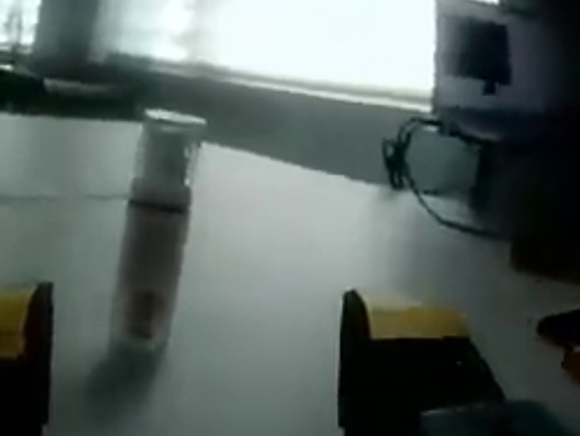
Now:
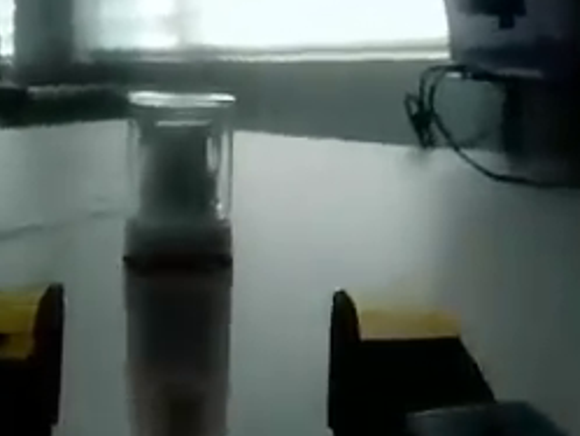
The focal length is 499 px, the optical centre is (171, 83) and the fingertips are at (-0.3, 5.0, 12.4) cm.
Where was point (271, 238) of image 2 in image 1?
[253, 251]
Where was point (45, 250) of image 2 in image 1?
[42, 227]
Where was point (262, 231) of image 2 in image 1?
[246, 244]
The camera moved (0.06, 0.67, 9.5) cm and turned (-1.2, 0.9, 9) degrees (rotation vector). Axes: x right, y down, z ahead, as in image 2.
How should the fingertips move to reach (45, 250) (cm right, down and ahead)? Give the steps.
Match in image 1: (42, 227)
Lens distortion: too large to triangulate
Estimated depth ≈ 33.0 cm
Right of the camera ≈ -8.9 cm
Down from the camera ≈ 11.8 cm
Offset = (right, down, depth) - fingertips = (-8.9, 11.8, 33.0) - (-0.3, 5.0, 12.4) = (-8.6, 6.8, 20.6) cm
Would closing now pinch that exact spot? no
